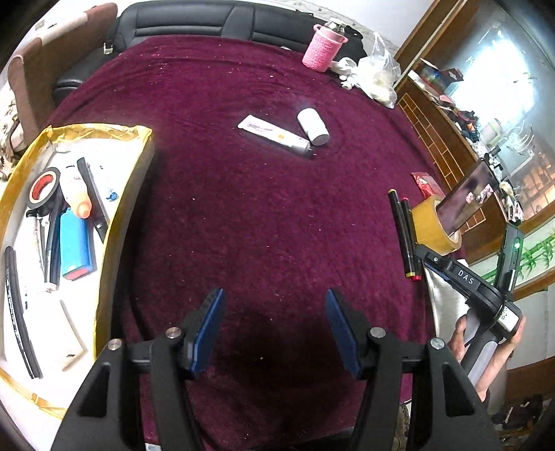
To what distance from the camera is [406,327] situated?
21.9 cm

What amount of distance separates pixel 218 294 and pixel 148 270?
0.315ft

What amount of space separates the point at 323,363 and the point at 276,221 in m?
0.151

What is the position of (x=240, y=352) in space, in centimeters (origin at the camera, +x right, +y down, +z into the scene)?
(-3.0, 10.0, 15.8)

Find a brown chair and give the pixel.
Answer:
(24, 80)

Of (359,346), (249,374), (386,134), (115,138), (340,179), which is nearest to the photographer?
(359,346)

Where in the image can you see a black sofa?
(194, 20)

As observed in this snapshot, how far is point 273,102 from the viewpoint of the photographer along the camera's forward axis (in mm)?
321

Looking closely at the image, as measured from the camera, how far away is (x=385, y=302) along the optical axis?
0.224 m

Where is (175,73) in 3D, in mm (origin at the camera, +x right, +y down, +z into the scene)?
(-195, -309, 291)

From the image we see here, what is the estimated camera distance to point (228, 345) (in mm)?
158

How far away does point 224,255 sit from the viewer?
0.190 metres

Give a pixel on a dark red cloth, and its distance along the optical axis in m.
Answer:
[242,215], 0.213 m

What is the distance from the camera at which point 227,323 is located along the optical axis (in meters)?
0.166

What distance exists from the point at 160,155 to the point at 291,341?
24.4 cm

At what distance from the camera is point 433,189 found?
1.170 feet

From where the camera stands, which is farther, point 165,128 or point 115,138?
point 165,128

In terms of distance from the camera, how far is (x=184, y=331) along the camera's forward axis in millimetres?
75

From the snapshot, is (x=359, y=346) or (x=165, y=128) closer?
(x=359, y=346)

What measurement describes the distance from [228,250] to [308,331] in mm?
107
